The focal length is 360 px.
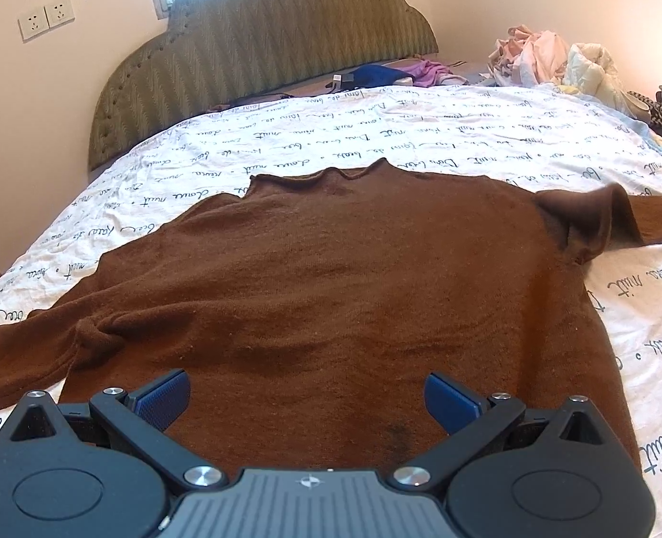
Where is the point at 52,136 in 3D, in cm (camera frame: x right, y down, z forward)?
(-80.5, -40.7, 74.9)

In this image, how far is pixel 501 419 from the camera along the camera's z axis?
2.98 inches

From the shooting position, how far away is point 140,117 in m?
0.913

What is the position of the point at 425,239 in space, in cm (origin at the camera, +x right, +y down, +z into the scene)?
(7.3, -2.3, 26.5)

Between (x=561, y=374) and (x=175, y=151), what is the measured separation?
23.19 inches

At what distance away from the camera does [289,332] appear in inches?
7.79

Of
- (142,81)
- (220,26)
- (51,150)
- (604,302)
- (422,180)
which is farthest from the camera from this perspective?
(220,26)

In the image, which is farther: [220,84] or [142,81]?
[220,84]

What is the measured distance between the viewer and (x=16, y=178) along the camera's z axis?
698 millimetres

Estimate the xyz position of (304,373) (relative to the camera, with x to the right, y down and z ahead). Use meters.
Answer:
(-0.013, 0.054, 0.179)

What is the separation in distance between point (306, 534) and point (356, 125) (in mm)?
575

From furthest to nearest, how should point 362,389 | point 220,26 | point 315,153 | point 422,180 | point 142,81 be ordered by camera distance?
1. point 220,26
2. point 142,81
3. point 315,153
4. point 422,180
5. point 362,389

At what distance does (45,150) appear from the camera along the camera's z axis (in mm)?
746

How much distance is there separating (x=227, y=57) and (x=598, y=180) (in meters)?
1.166

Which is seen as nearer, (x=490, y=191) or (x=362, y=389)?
(x=362, y=389)

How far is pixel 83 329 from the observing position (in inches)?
7.89

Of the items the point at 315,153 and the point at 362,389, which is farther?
the point at 315,153

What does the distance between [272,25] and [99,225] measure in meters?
1.157

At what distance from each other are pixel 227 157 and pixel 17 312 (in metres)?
0.350

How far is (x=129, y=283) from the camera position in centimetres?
24.4

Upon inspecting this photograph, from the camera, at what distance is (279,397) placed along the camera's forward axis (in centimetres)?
17.0

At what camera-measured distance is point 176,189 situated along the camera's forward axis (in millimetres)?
414

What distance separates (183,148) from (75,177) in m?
0.629
